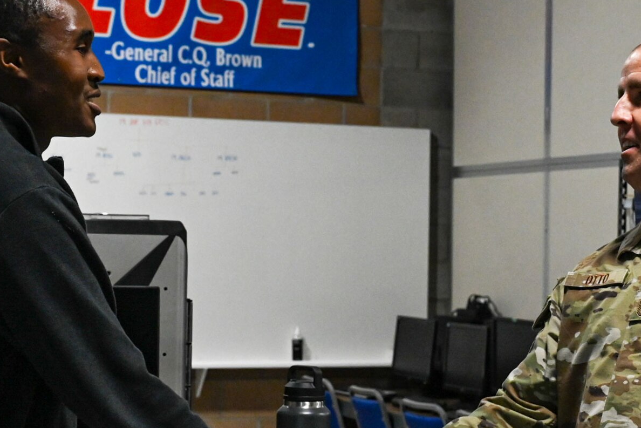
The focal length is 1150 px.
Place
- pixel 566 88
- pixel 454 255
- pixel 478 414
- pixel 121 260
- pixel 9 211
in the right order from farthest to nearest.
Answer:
pixel 454 255, pixel 566 88, pixel 121 260, pixel 478 414, pixel 9 211

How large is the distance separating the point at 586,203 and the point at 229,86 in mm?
2170

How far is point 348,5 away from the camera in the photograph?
676 cm

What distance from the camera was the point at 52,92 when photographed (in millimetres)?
1676

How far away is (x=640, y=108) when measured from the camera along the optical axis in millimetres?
2003

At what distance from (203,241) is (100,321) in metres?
4.82

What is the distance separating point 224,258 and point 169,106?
2.97ft

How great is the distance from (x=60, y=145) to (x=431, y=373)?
7.65 ft

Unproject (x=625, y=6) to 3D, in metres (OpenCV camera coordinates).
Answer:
(1.42, -0.97, 5.32)

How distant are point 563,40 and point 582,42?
0.60ft

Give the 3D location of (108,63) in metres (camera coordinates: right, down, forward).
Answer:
(-1.16, -0.82, 6.36)

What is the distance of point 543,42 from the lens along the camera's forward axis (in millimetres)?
6012

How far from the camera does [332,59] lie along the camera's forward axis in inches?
265

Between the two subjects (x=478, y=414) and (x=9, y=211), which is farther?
(x=478, y=414)

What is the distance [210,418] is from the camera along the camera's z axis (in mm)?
6398

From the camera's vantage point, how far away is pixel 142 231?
281 centimetres

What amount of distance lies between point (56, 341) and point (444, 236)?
555 centimetres

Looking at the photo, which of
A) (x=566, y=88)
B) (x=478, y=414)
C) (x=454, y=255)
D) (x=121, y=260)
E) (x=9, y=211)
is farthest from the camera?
(x=454, y=255)

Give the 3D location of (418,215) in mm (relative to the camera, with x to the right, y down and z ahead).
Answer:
(580, 6, 6780)

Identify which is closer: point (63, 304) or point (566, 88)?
point (63, 304)

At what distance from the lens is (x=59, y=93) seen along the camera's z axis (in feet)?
5.52

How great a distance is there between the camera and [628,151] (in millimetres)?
2014
